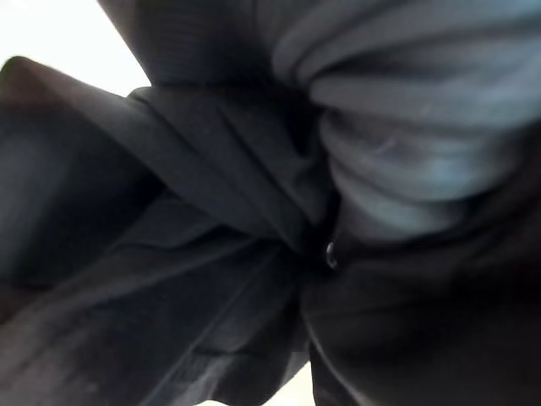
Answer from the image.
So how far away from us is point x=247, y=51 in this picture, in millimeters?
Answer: about 70 millimeters
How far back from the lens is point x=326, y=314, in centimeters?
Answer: about 8.1 centimeters
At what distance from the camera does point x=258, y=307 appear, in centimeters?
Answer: about 8.7 centimeters
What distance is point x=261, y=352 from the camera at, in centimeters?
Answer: about 9.8 centimeters
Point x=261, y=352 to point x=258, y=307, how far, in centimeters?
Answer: about 2.3 centimeters
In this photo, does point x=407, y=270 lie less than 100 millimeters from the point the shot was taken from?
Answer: yes
